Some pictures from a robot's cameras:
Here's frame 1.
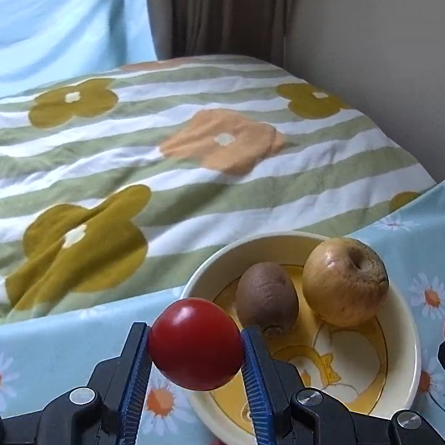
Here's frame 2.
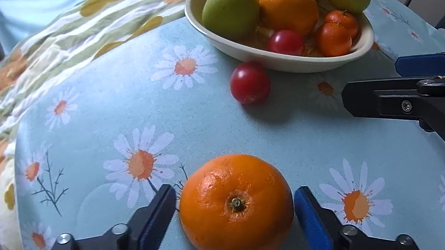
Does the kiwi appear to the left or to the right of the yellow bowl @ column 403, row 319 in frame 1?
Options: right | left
left
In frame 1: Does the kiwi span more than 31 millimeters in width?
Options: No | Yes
Yes
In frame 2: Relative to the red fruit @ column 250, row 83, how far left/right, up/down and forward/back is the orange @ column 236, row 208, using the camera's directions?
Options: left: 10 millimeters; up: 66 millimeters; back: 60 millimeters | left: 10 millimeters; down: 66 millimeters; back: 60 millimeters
left: 10 millimeters; down: 66 millimeters; back: 60 millimeters
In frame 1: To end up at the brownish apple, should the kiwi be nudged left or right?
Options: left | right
right
